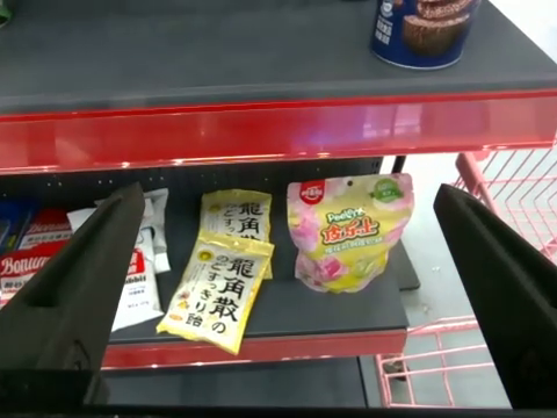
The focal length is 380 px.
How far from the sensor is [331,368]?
3.083 feet

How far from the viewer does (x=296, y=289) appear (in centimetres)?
62.2

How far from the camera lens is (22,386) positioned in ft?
0.20

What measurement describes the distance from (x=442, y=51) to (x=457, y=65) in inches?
0.72

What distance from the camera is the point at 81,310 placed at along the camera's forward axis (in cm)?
8.0

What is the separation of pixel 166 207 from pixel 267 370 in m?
0.49

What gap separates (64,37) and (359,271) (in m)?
0.48

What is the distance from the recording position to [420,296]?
119.1cm

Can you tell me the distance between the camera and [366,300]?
61.7 centimetres

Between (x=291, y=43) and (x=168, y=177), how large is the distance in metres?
0.47

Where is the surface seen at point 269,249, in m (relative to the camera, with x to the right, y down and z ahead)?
(-0.016, 0.068, 0.639)

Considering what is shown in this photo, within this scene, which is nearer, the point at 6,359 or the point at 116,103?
the point at 6,359

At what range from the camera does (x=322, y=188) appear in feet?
1.68

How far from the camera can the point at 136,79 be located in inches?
9.96

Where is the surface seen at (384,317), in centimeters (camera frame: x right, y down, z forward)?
(16.4, 17.0, 59.9)

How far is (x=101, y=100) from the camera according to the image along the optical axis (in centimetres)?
23.5

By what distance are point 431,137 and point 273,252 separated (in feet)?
1.44

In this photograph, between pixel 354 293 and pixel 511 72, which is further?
pixel 354 293

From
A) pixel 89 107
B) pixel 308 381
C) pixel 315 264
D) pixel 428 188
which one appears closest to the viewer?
pixel 89 107

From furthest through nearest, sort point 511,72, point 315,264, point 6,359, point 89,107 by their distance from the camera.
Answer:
1. point 315,264
2. point 511,72
3. point 89,107
4. point 6,359

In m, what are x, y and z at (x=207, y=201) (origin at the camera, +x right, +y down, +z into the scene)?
(-0.134, -0.013, 0.699)

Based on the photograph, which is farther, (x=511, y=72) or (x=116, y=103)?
(x=511, y=72)

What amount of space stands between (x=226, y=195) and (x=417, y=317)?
0.76 metres
